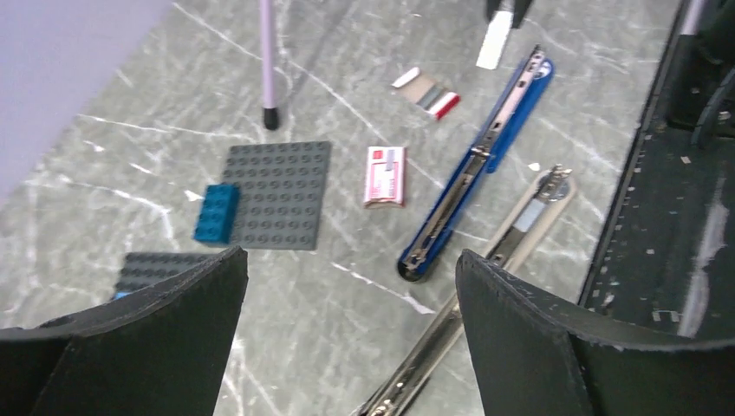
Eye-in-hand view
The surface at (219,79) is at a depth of 52.5 cm.
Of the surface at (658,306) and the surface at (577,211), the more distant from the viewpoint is the surface at (577,211).
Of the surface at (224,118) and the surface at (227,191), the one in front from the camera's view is the surface at (227,191).
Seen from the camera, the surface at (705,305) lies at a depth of 28.6 cm.
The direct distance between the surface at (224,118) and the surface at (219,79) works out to 7.4 cm.
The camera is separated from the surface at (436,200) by 37.7 cm.
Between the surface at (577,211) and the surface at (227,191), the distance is 35.1 cm.
